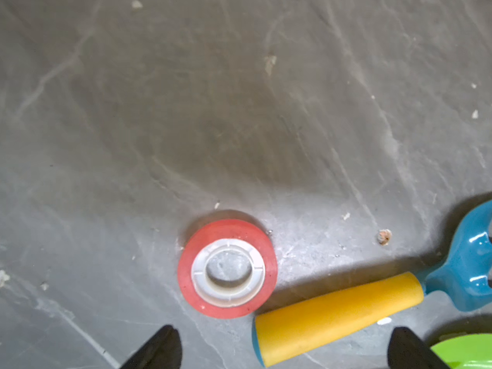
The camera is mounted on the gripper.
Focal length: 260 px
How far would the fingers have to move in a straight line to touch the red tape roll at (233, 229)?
About 61 mm.
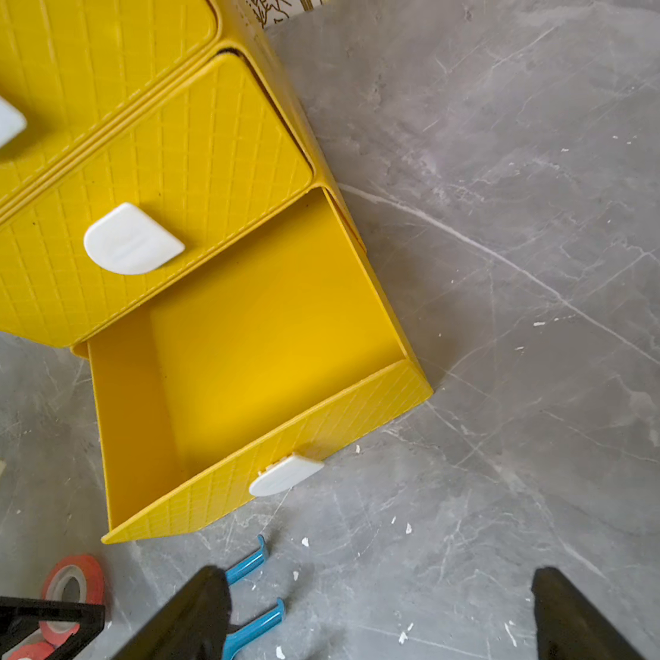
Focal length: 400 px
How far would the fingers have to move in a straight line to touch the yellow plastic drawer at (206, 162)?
About 183 mm.
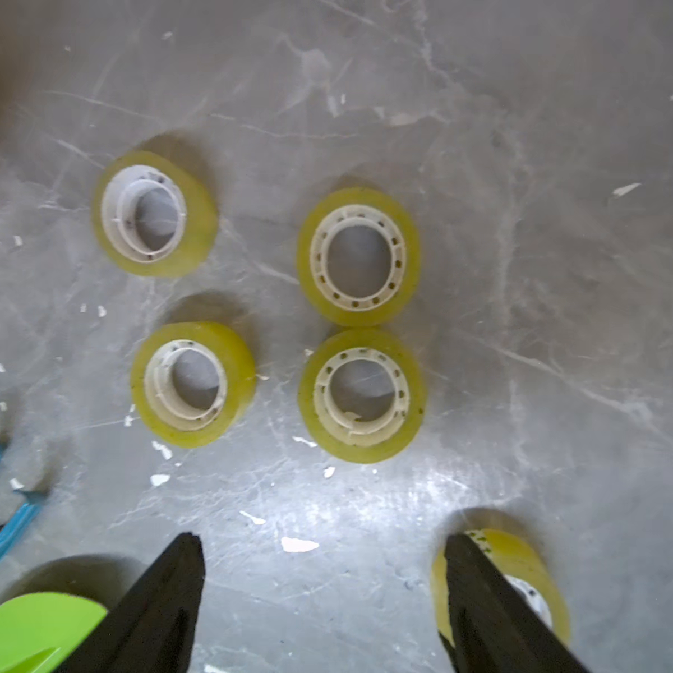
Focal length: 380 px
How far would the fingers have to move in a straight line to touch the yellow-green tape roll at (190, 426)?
About 84 mm.
